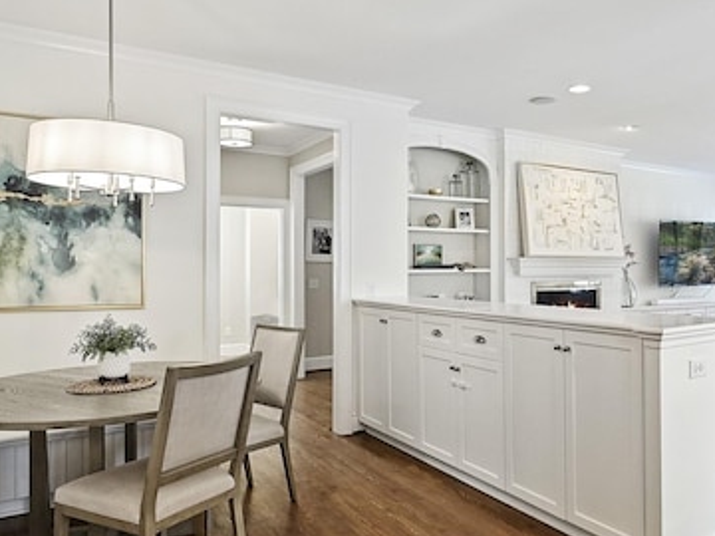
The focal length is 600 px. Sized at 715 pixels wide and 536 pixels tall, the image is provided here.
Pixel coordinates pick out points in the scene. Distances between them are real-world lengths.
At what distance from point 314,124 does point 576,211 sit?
3.11 m

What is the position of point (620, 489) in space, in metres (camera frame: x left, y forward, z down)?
(-1.10, 2.36, 0.93)

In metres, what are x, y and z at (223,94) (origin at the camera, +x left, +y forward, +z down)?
(0.84, 4.11, -1.13)

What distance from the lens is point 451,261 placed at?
5853 millimetres

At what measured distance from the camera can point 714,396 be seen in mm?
2302

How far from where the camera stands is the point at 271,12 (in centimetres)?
324

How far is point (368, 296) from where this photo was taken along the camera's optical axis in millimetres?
4612

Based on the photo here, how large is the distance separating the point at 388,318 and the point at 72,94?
2.31 metres

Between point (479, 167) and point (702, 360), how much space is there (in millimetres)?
3882

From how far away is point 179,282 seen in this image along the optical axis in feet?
12.9

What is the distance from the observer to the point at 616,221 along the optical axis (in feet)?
20.8

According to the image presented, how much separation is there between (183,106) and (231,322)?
16.2ft

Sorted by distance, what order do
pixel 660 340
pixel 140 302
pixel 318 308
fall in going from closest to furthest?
1. pixel 660 340
2. pixel 140 302
3. pixel 318 308

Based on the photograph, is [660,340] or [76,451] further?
[76,451]

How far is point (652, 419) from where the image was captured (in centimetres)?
218

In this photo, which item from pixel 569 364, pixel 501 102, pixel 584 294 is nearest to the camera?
pixel 569 364

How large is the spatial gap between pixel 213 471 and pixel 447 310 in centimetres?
160

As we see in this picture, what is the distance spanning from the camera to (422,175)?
572 cm

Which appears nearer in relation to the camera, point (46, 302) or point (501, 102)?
point (46, 302)

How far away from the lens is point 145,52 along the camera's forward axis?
3.87 m

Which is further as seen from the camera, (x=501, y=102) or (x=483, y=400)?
(x=501, y=102)

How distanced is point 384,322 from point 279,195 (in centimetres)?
337

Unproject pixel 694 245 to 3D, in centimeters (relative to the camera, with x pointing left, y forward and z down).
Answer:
(-450, 748, -30)
